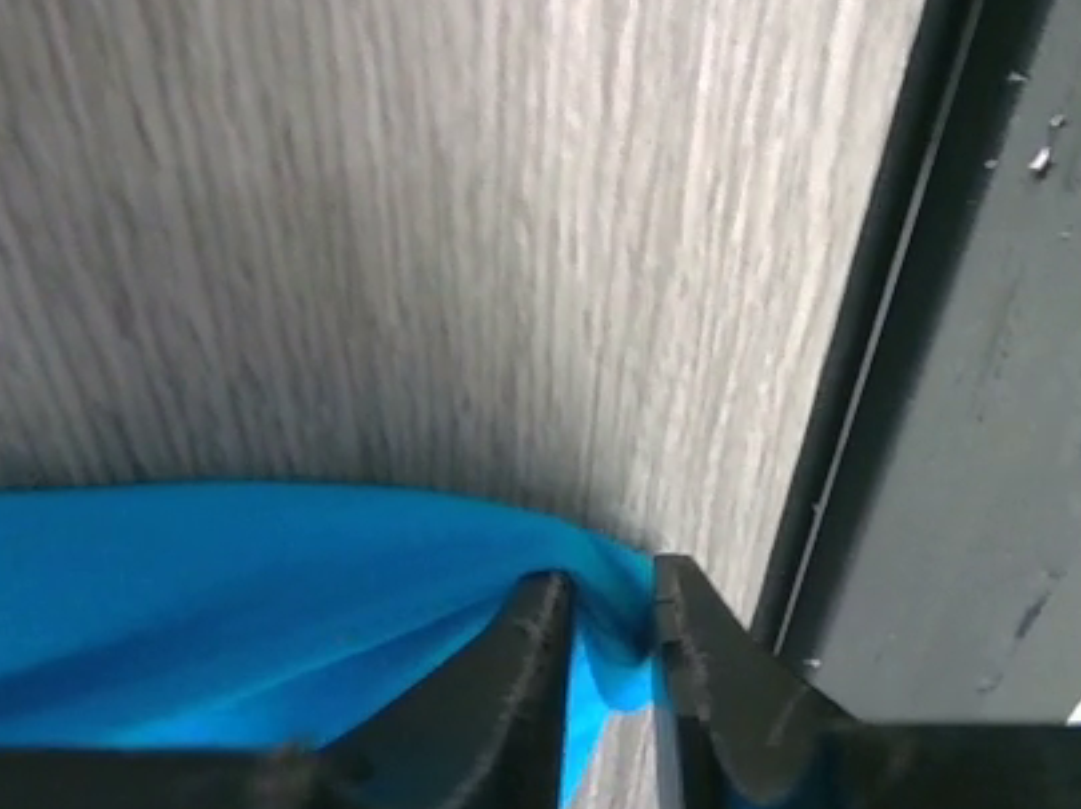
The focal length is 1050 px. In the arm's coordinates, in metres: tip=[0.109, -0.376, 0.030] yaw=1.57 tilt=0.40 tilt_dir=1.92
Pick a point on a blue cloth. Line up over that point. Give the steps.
Blue cloth: pixel (169, 615)
Going straight down, the gripper lands at: (584, 477)
Error right in the picture ≈ -0.058 m
Error up in the picture ≈ 0.010 m, ignoring height (the point only appears below the landing spot because of the viewpoint)
Picture right, in the arm's axes = (cos(yaw), sin(yaw)) = (cos(1.57), sin(1.57)) = (0.001, 1.000)
Picture up, in the arm's axes = (-sin(yaw), cos(yaw)) = (-1.000, 0.001)
Move = error right × picture right + error up × picture up = -0.058 × (0.001, 1.000) + 0.010 × (-1.000, 0.001) = (-0.010, -0.058) m
Goal = tip + move = (0.109, -0.376) + (-0.010, -0.058) = (0.099, -0.434) m
Distance to move = √((-0.010)² + (-0.058)²) = 0.059 m
Lined up before the move (within 0.02 m)? 0.059 ≥ 0.02, so no
